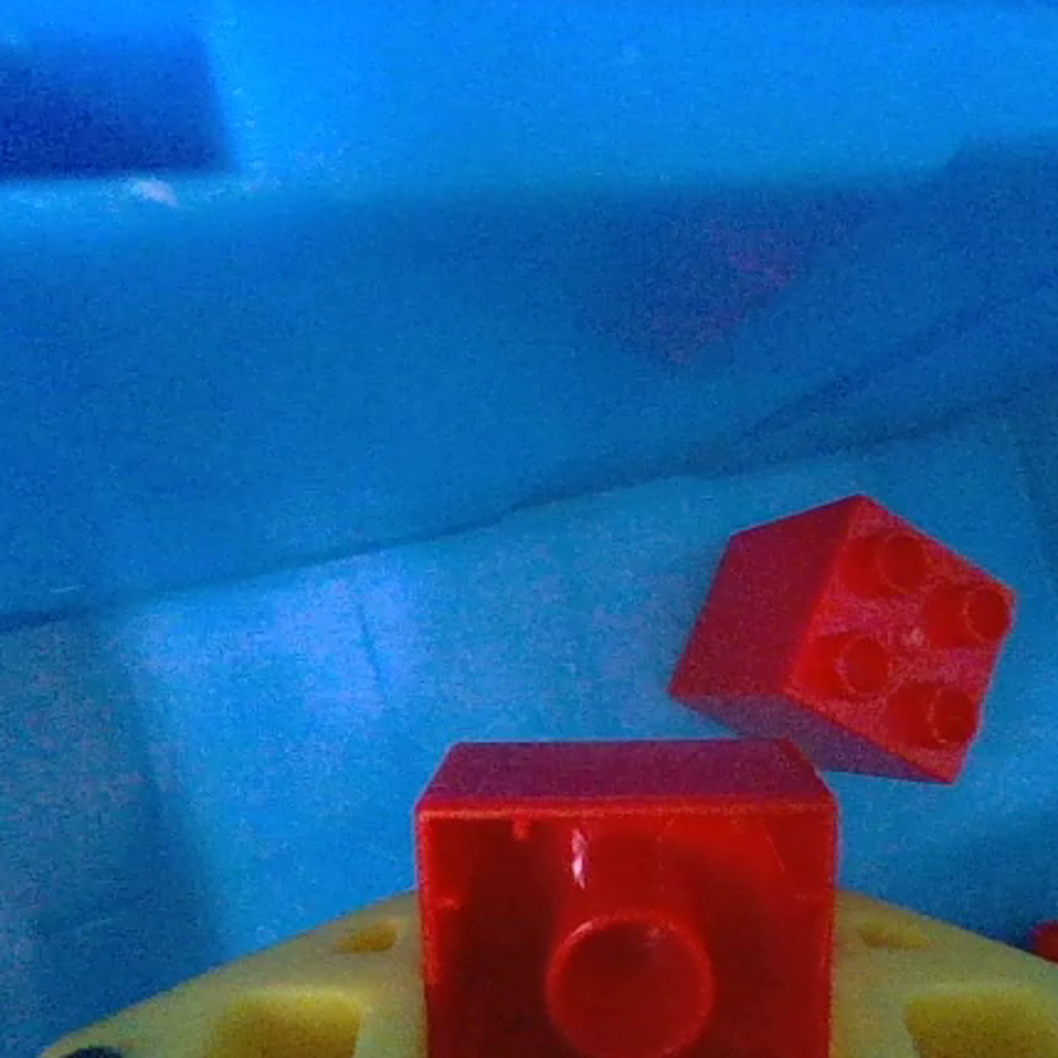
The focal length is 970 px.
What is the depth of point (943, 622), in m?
0.14
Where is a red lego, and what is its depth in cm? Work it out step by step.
Pixel: (630, 896)
Edge pixels: (425, 953), (829, 953)
Size in the image = 829 - 425 = 404 px
True size ≈ 2.7 cm
Distance from the camera = focal length × true size / size in the image = 970 × 2.7 / 404 = 6.5 cm
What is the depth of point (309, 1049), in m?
0.07
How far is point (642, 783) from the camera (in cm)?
6.7
